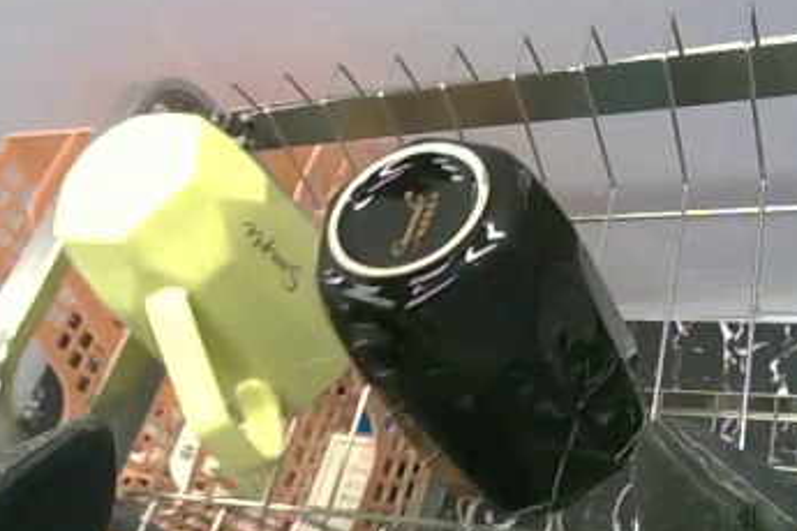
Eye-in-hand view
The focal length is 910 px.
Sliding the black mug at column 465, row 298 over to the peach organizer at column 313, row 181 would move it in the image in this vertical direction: up.
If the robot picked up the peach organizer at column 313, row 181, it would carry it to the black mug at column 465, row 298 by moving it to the right in the frame.
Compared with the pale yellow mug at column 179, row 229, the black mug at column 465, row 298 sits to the right in the photo.
